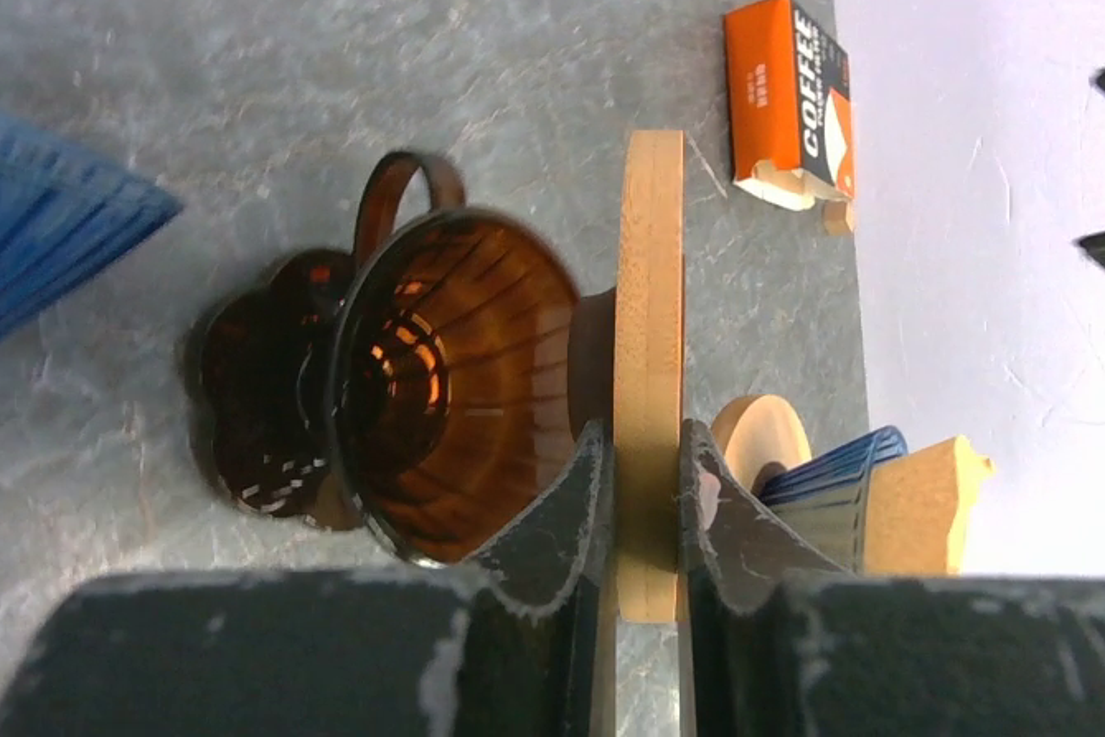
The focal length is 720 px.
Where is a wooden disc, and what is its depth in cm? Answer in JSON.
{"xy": [648, 337], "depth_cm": 12.6}
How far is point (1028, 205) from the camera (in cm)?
77.1
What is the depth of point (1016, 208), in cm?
77.6
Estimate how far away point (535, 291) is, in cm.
24.0
